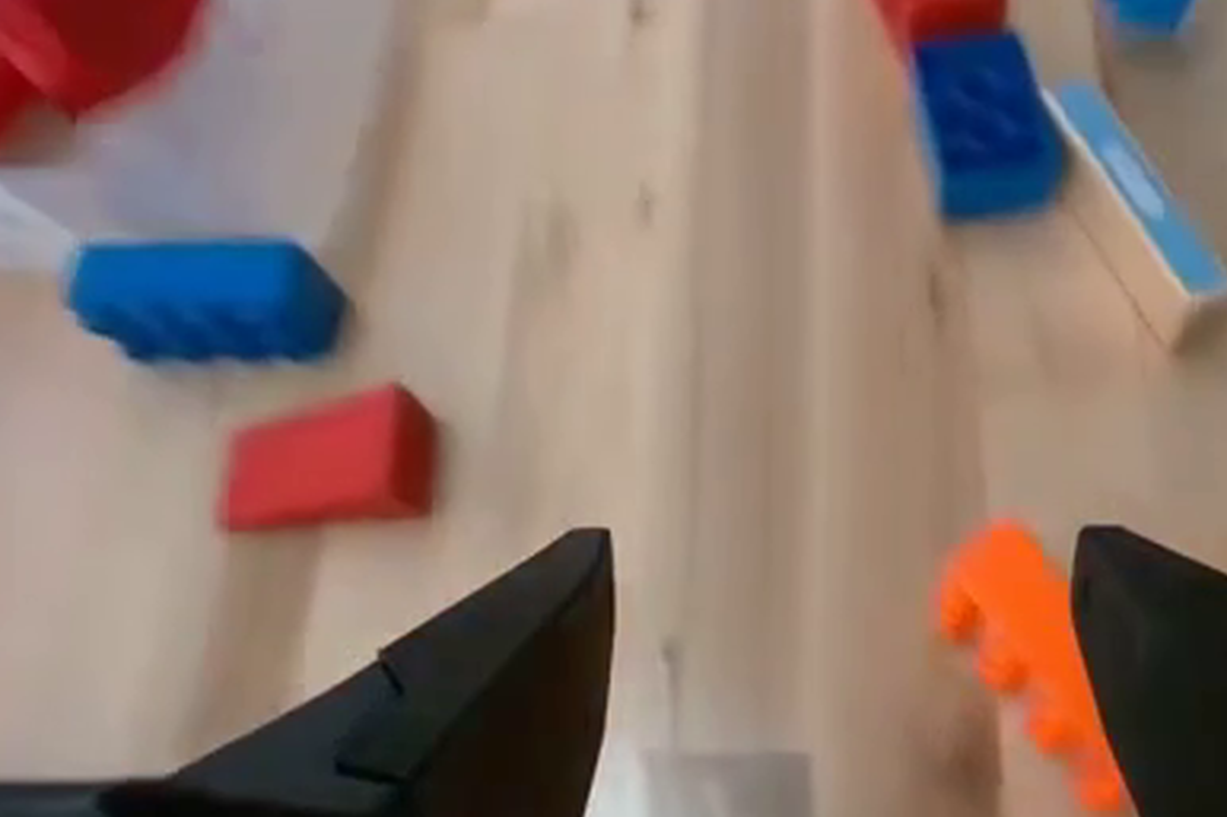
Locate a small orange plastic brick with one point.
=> (1031, 643)
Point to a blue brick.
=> (205, 297)
